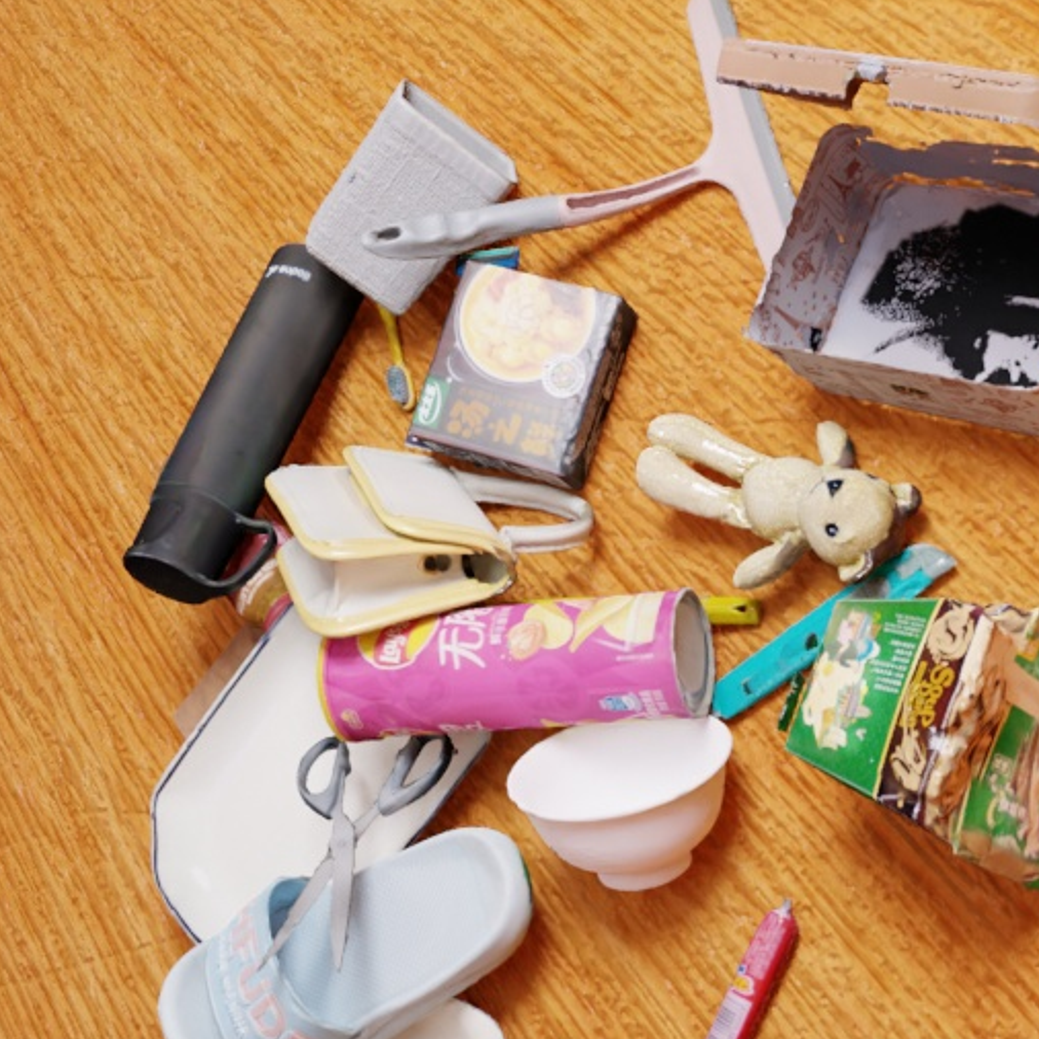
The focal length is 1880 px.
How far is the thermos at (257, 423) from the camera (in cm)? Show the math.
Edges: (332, 271), (168, 598)
Real size across the line of sight ~ 23.4 cm
Apparent size = sqrt((332 - 168)**2 + (598 - 271)**2) = 366 px
Depth = focal length * real size / apparent size = 1880 * 23.4 / 366 = 120.2 cm
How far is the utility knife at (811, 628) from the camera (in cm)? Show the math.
Edges: (712, 707), (945, 551)
Real size across the line of sight ~ 14.5 cm
Apparent size = sqrt((945 - 712)**2 + (707 - 551)**2) = 280 px
Depth = focal length * real size / apparent size = 1880 * 14.5 / 280 = 97.4 cm
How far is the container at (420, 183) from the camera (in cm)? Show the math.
Edges: (465, 123), (345, 281)
Real size across the line of sight ~ 12.6 cm
Apparent size = sqrt((465 - 345)**2 + (281 - 123)**2) = 198 px
Depth = focal length * real size / apparent size = 1880 * 12.6 / 198 = 119.6 cm
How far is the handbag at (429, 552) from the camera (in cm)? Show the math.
Edges: (285, 581), (586, 501)
Real size across the line of sight ~ 18.1 cm
Apparent size = sqrt((586 - 285)**2 + (581 - 501)**2) = 311 px
Depth = focal length * real size / apparent size = 1880 * 18.1 / 311 = 109.4 cm
